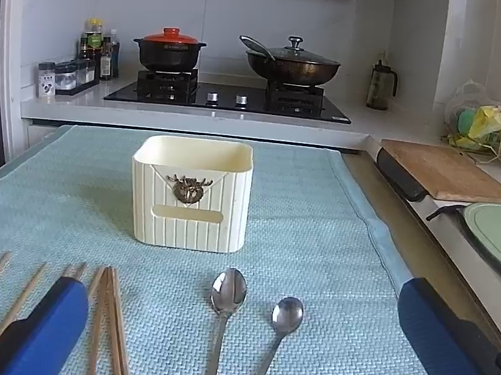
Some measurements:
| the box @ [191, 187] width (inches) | 6 |
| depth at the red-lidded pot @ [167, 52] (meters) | 1.17 |
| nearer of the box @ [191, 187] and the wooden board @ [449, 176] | box |
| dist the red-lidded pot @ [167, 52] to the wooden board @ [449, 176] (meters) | 0.91 |
